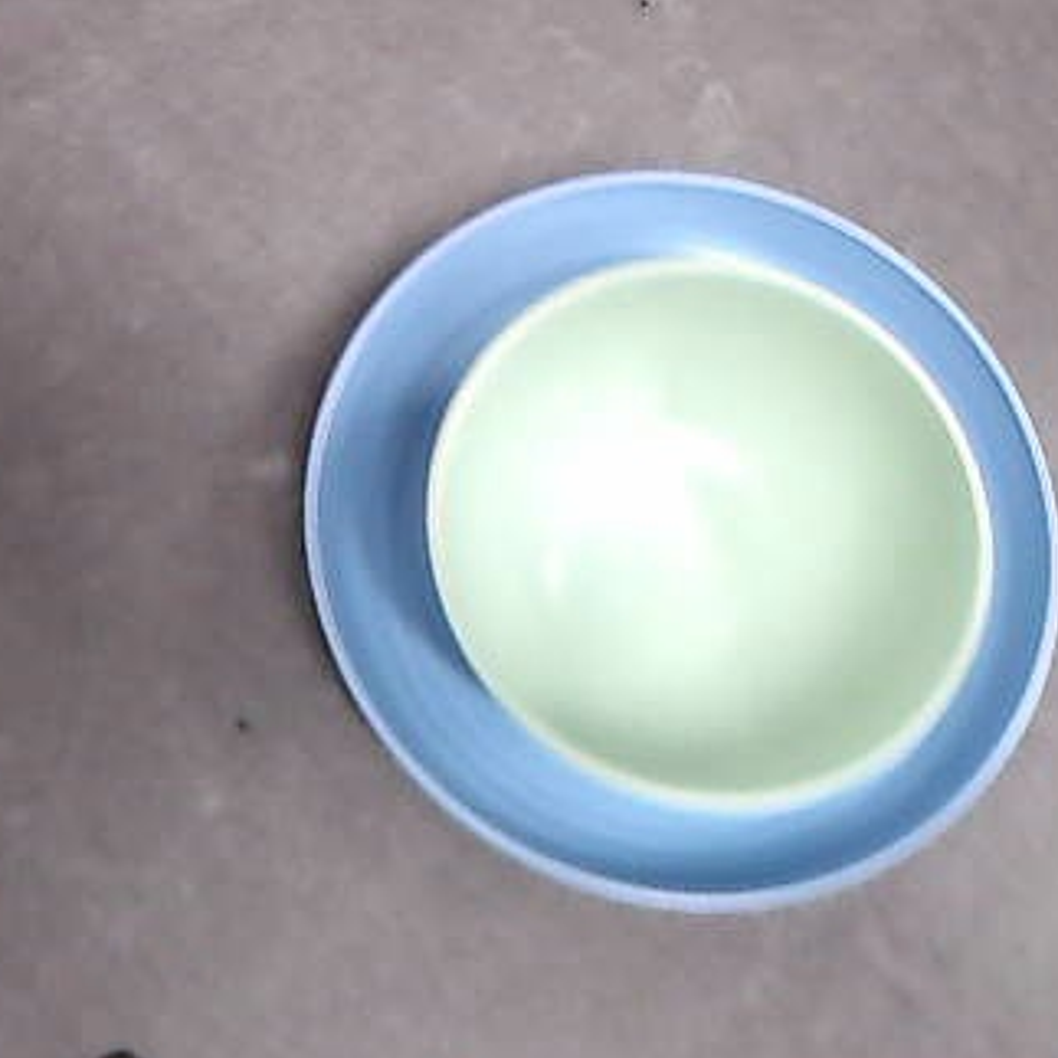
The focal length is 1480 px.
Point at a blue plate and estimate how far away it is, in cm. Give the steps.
Position in the image: (623, 843)
Edge pixels: (306, 542), (1056, 542)
Size in pixels = 1056 - 306 = 750 px
Real size ≈ 20.2 cm
Distance = focal length × real size / size in pixels = 1480 × 20.2 / 750 = 39.9 cm
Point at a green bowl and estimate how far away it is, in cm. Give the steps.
Position in the image: (709, 515)
Edge pixels: (430, 532), (987, 532)
Size in pixels = 987 - 430 = 557 px
Real size ≈ 13.8 cm
Distance = focal length × real size / size in pixels = 1480 × 13.8 / 557 = 36.7 cm
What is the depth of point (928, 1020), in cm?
40.1
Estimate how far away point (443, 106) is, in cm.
42.3
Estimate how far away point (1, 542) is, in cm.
37.1
